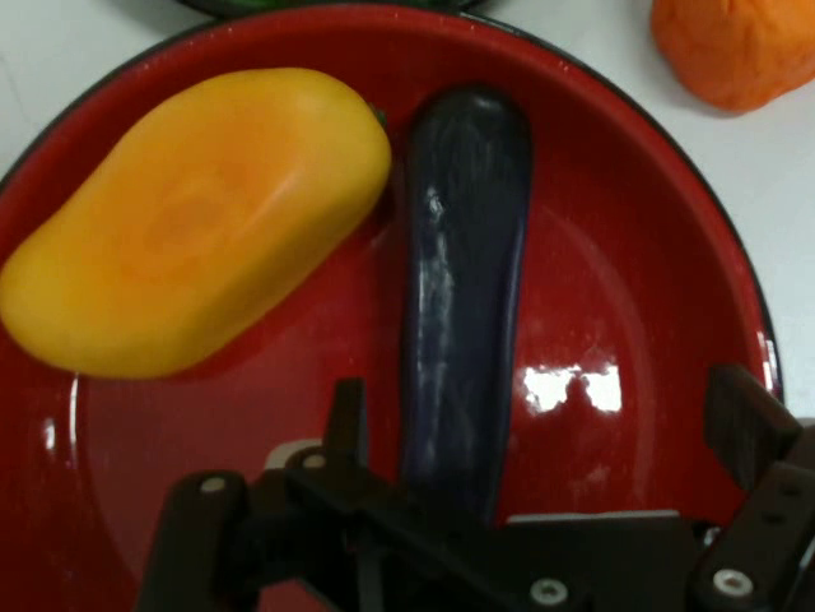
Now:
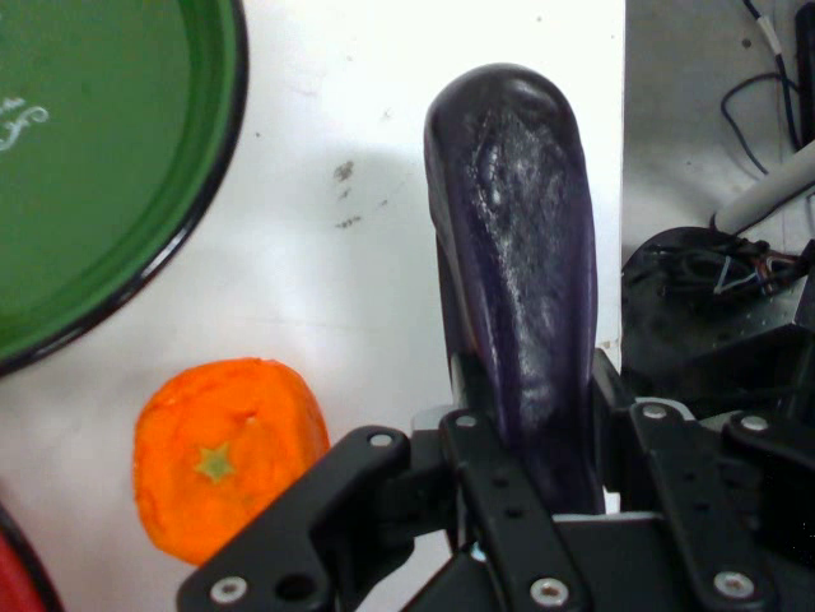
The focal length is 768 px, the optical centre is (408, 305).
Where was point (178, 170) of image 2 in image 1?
out of view
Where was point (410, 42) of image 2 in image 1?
out of view
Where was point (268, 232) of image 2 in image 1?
out of view
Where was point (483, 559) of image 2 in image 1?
on the gripper
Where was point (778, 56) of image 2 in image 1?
out of view
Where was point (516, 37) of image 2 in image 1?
out of view
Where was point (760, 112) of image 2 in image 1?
out of view
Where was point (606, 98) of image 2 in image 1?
out of view
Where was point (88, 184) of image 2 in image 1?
out of view
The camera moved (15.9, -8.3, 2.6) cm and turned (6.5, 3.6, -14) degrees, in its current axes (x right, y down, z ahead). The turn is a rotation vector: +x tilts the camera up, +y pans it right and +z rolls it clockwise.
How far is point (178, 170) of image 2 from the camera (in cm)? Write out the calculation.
In image 1: out of view, so can't triangulate
Depth ≈ 24.8 cm
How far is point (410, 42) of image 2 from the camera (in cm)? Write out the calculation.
In image 1: out of view, so can't triangulate
Depth ≈ 28.3 cm
